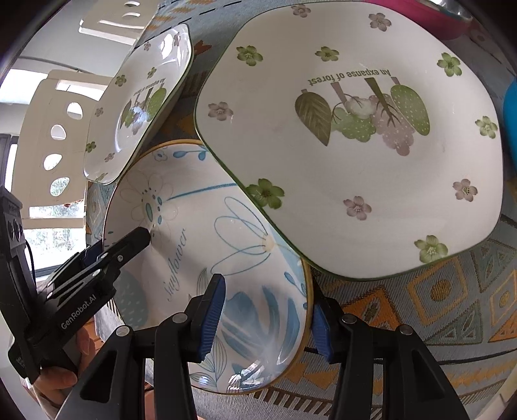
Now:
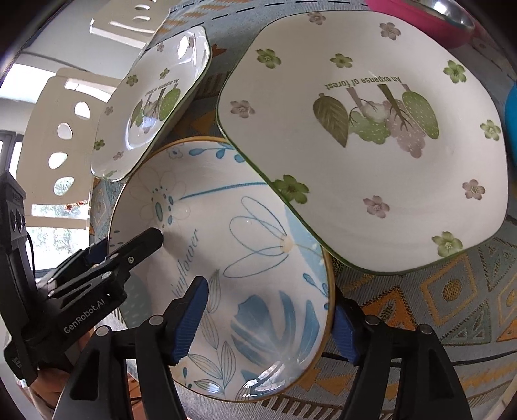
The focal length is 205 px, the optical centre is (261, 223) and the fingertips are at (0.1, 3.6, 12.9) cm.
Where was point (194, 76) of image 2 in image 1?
[178, 75]
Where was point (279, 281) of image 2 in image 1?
[263, 279]
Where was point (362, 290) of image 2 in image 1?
[345, 289]
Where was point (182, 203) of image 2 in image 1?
[169, 204]
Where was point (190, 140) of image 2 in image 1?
[174, 143]
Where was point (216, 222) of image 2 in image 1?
[202, 221]
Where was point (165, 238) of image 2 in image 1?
[154, 238]
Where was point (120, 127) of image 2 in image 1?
[110, 129]
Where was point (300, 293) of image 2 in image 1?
[282, 291]
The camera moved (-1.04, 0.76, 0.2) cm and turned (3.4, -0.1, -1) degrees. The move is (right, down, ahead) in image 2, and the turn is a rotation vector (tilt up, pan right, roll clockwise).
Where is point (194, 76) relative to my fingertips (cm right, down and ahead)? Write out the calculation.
Match in image 1: (178, 75)
Lens distortion: too large to triangulate
Depth ≈ 13.2 cm
Right of the camera ≈ -5.7 cm
Down from the camera ≈ -12.5 cm
Offset = (right, down, depth) − fingertips = (-5.7, -12.5, 13.2) − (0.1, 3.6, 12.9) = (-5.8, -16.1, 0.3) cm
Between the fingers? no
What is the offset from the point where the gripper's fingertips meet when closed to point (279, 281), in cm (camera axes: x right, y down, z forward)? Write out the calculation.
Match in image 1: (263, 279)
Lens distortion: small
Without the rotation = (263, 279) rotated by (-3.4, 0.1, 1) degrees = (262, 292)
Shift in x = 262 − 279 = -17 px
Pixels from centre = 262 − 261 = 1 px
Depth = (focal length × move right − pixels from centre × move ahead) ÷ shift = (205 × (-1.04) − 1 × 0.2) ÷ (-17) = (-213.2 − 0.2) ÷ (-17) = -213.4 ÷ (-17) = 12.6 cm
Right of the camera ≈ 1.2 cm
Down from the camera ≈ 3.7 cm
Offset = (right, down, depth) − fingertips = (1.2, 3.7, 12.6) − (0.1, 3.6, 12.9) = (1.1, 0.1, -0.3) cm
Between the fingers? yes
